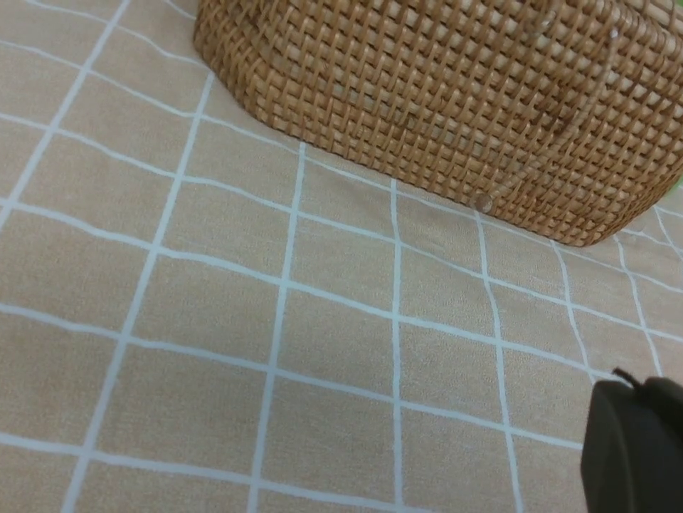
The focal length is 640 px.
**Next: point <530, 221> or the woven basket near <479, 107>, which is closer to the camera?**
woven basket near <479, 107>

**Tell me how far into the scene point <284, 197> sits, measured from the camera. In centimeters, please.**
28.3

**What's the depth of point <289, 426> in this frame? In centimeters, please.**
21.2

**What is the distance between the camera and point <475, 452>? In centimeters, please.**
23.4

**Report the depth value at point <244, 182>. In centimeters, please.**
27.9

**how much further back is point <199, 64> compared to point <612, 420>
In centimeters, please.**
22.2

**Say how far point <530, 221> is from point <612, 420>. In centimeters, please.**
24.0

